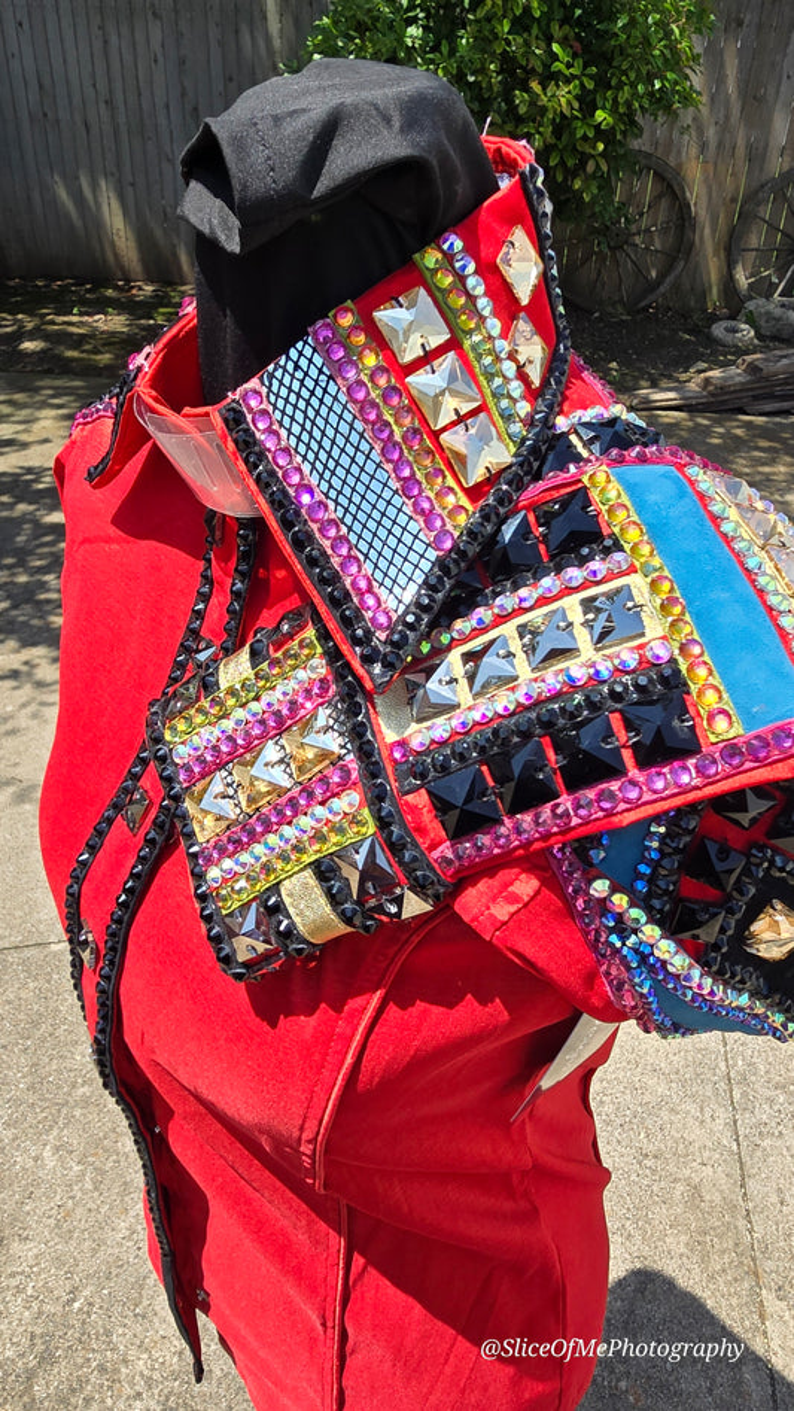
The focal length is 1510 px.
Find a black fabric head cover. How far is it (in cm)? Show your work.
Pixel: (319, 200)
Edge pixels: (200, 316), (441, 81)
Size in the image = √((441 - 200)² + (316 - 81)²) = 337 px
Real size ≈ 16.6 cm
Depth = focal length · real size / size in the image = 1510 · 16.6 / 337 = 74.4 cm
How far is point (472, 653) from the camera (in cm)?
71.4
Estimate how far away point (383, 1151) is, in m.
0.792
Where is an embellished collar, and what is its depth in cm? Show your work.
Pixel: (395, 422)
Edge pixels: (292, 560), (547, 198)
Size in the image = √((547 - 292)² + (560 - 198)²) = 443 px
Real size ≈ 21.5 cm
Depth = focal length · real size / size in the image = 1510 · 21.5 / 443 = 73.3 cm
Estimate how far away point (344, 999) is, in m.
0.762
